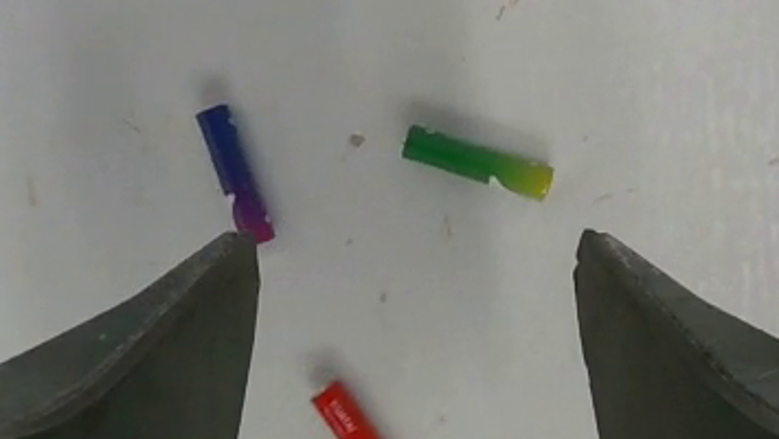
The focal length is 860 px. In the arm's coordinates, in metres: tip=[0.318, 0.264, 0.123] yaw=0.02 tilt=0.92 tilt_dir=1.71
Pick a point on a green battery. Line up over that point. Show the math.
Green battery: at (453, 154)
Where the gripper would land: (476, 223)
Offset right in the image ≈ -0.006 m
Offset up in the image ≈ 0.020 m
Image right, in the arm's axes = (cos(yaw), sin(yaw)) = (cos(0.02), sin(0.02)) = (1.000, 0.020)
Image up, in the arm's axes = (-sin(yaw), cos(yaw)) = (-0.020, 1.000)
Move = offset right × image right + offset up × image up = -0.006 × (1.000, 0.020) + 0.020 × (-0.020, 1.000) = (-0.006, 0.020) m
New position = tip + move = (0.318, 0.264) + (-0.006, 0.020) = (0.312, 0.284) m
Distance to move = √((-0.006)² + 0.020²) = 0.021 m
Lined up to begin with (within 0.02 m)? 0.021 ≥ 0.02, so no
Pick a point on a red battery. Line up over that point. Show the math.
Red battery: at (336, 404)
Where the gripper would land: (476, 223)
Offset right in the image ≈ -0.040 m
Offset up in the image ≈ -0.053 m
Image right, in the arm's axes = (cos(yaw), sin(yaw)) = (cos(0.02), sin(0.02)) = (1.000, 0.020)
Image up, in the arm's axes = (-sin(yaw), cos(yaw)) = (-0.020, 1.000)
Move = offset right × image right + offset up × image up = -0.040 × (1.000, 0.020) + (-0.053) × (-0.020, 1.000) = (-0.039, -0.054) m
New position = tip + move = (0.318, 0.264) + (-0.039, -0.054) = (0.279, 0.210) m
Distance to move = √((-0.039)² + (-0.054)²) = 0.067 m
Lined up to begin with (within 0.02 m)? 0.067 ≥ 0.02, so no
